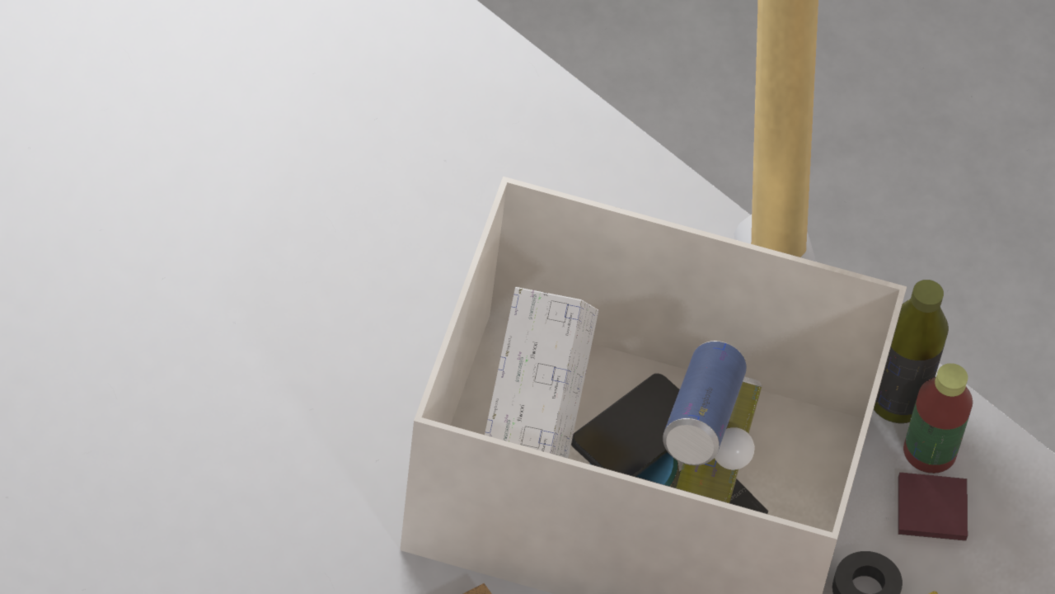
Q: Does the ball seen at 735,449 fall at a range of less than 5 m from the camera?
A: yes
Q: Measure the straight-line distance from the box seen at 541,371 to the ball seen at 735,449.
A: roughly 0.20 m
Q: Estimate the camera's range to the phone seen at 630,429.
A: roughly 3.70 m
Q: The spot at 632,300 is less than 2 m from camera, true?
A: no
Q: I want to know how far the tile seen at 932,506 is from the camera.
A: roughly 3.77 m
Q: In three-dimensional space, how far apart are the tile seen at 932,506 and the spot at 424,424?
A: roughly 0.56 m
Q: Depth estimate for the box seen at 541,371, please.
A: roughly 3.58 m
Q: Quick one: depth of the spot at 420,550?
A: roughly 3.69 m
